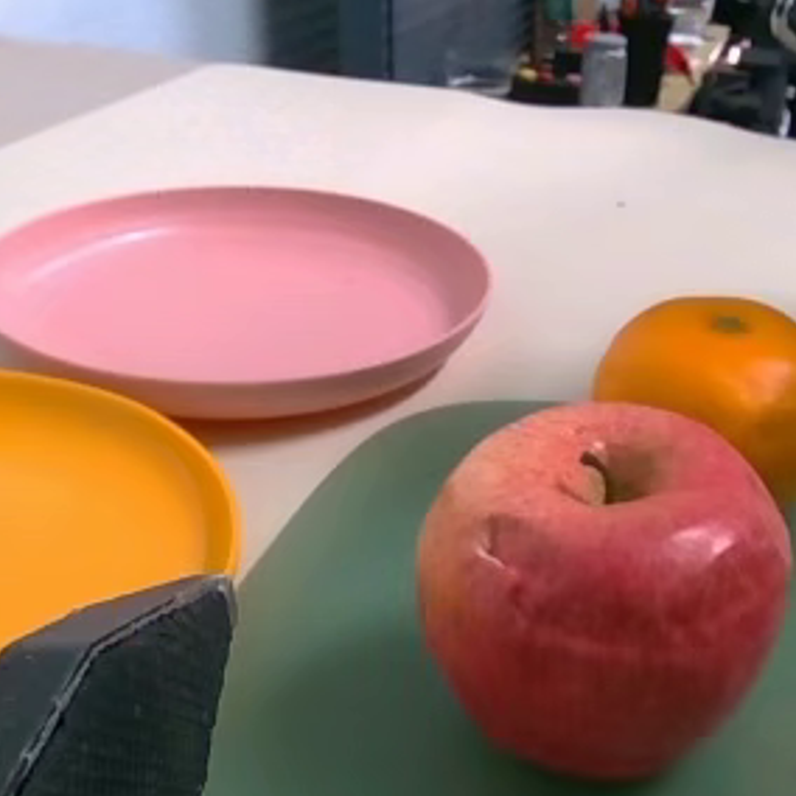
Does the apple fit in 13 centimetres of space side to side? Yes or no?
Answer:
yes
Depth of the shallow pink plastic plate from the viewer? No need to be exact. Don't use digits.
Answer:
forty-four centimetres
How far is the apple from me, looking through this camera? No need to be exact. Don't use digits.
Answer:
twenty centimetres
